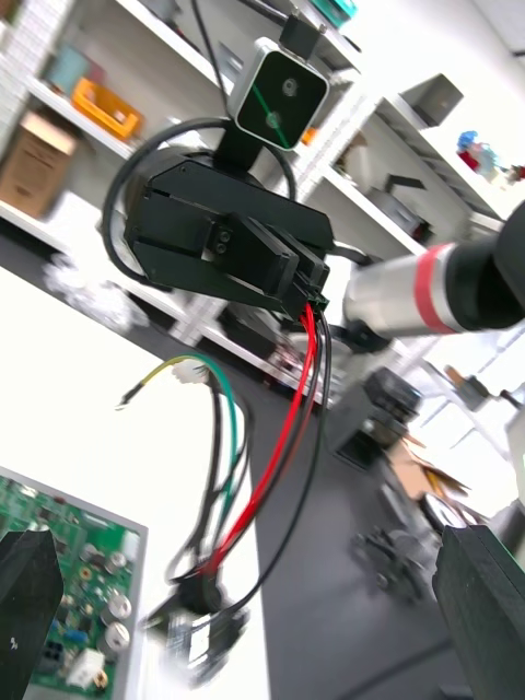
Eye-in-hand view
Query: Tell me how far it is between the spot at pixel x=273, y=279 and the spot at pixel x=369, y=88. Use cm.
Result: 272.1 cm
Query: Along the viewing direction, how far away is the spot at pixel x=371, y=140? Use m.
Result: 2.926 m
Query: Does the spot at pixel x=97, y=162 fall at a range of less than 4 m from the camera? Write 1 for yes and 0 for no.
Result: 1
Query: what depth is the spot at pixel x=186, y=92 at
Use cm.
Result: 264.3 cm
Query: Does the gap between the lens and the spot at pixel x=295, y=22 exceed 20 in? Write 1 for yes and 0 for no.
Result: 0
